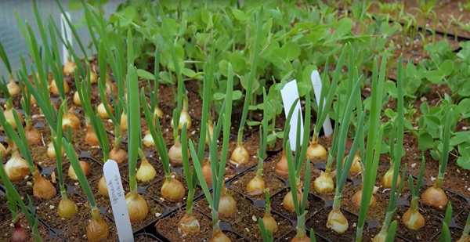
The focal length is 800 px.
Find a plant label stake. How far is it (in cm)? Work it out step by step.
Pixel: (287, 104)
Edge pixels: (289, 81), (294, 149)
Apparent size = √((294 - 289)² + (149 - 81)²) = 68 px
Real size ≈ 8.2 cm
Depth = focal length × real size / apparent size = 800 × 8.2 / 68 = 96.5 cm
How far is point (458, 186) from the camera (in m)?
0.945
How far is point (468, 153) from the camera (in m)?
0.925
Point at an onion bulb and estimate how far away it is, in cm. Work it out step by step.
Pixel: (16, 167)
Edge pixels: (14, 149), (17, 181)
Apparent size = √((17 - 14)² + (181 - 149)²) = 32 px
Real size ≈ 3.7 cm
Depth = focal length × real size / apparent size = 800 × 3.7 / 32 = 92.5 cm
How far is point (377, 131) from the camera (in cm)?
76.4
